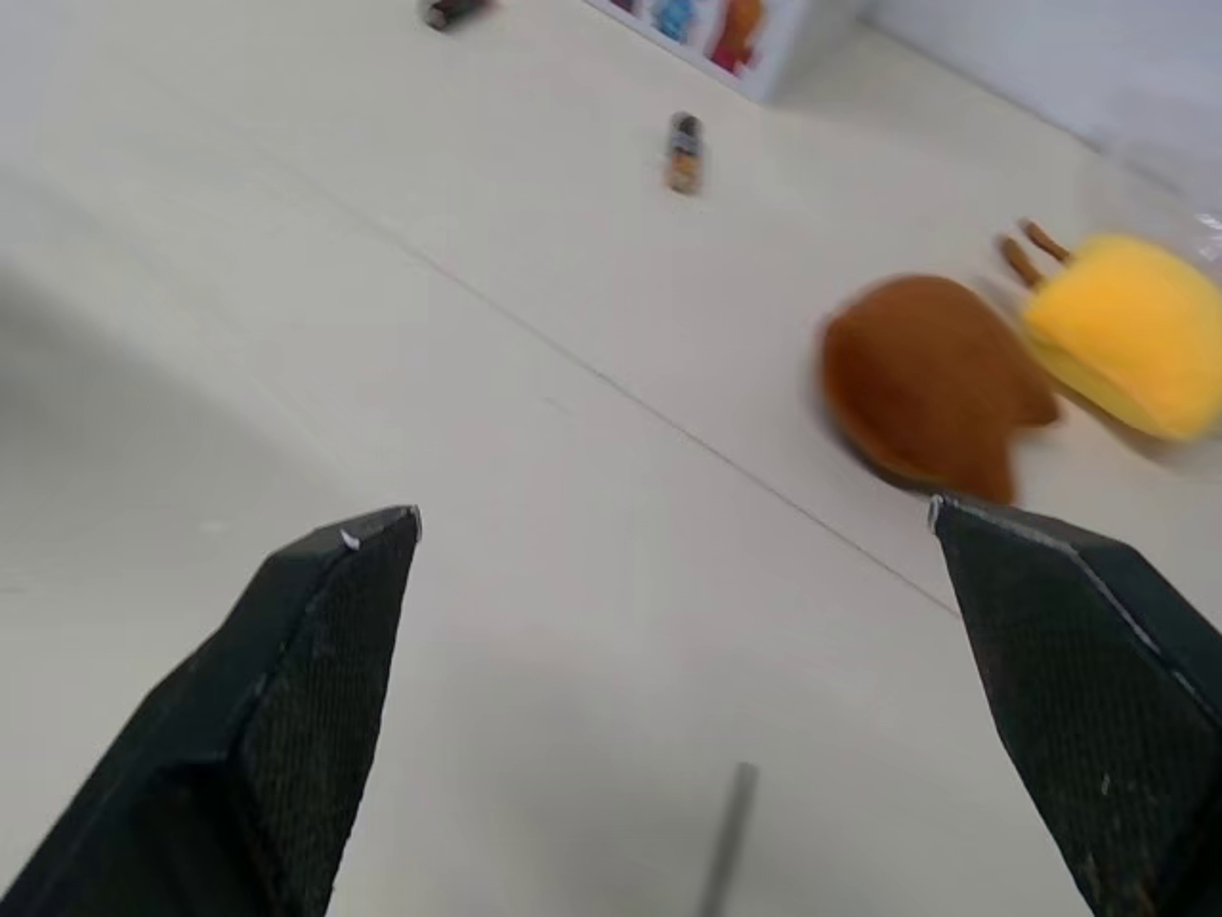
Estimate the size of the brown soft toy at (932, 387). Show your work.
Actual span ≈ 9.1 cm
Edges: (853, 303), (1011, 471)
Apparent span = sqrt((1011 - 853)^2 + (471 - 303)^2) = 231 px
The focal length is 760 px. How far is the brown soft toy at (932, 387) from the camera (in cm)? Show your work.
Depth = focal length * actual span / apparent span = 760 * 9.1 / 231 = 29.9 cm
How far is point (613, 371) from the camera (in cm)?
30.1
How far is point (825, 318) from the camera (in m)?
0.343
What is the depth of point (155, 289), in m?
0.272
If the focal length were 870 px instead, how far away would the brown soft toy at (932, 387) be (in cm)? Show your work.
Depth = focal length * actual span / apparent span = 870 * 9.1 / 231 = 34.3 cm
